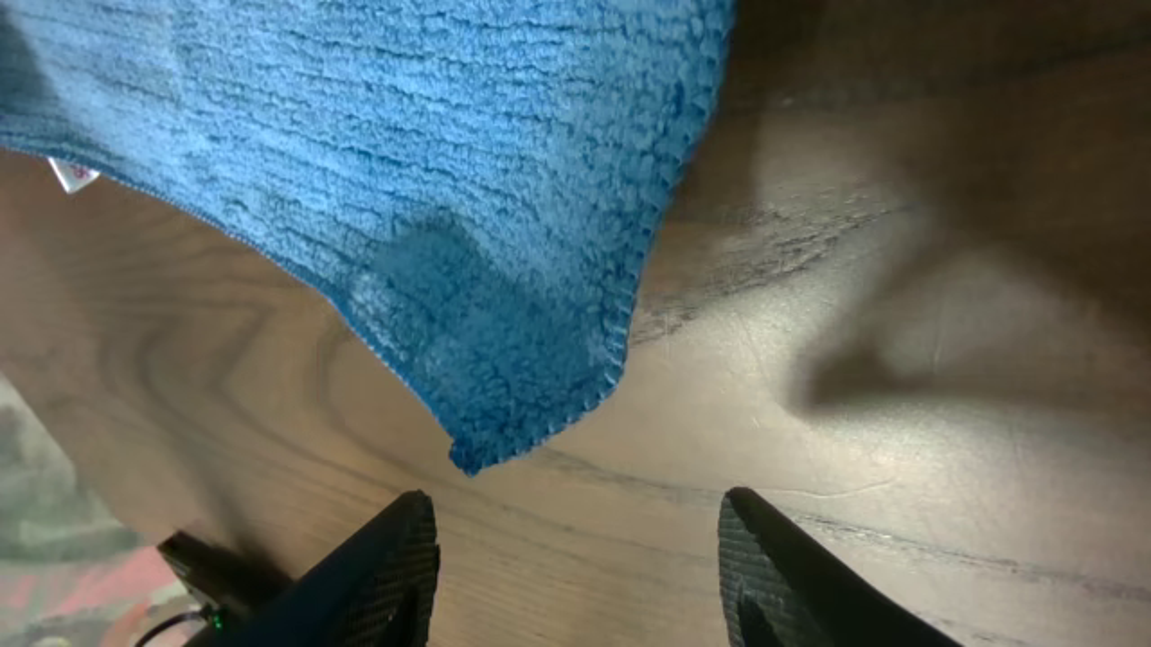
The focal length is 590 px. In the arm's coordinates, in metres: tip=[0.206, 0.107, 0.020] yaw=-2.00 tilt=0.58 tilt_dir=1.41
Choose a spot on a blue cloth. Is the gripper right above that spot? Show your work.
Blue cloth: pixel (434, 144)
Going straight down, the gripper lands at: (664, 409)
Offset right in the picture ≈ -0.052 m
Offset up in the picture ≈ 0.047 m
Picture right, in the arm's axes = (cos(yaw), sin(yaw)) = (cos(-2.00), sin(-2.00)) = (-0.416, -0.909)
Picture up, in the arm's axes = (-sin(yaw), cos(yaw)) = (0.909, -0.416)
Move = offset right * picture right + offset up * picture up = -0.052 * (-0.416, -0.909) + 0.047 * (0.909, -0.416) = (0.064, 0.028) m
New position = tip + move = (0.206, 0.107) + (0.064, 0.028) = (0.270, 0.135) m
Distance to move = sqrt(0.064^2 + 0.028^2) = 0.070 m
Lined up (within 0.02 m)? 0.070 >= 0.02, so no
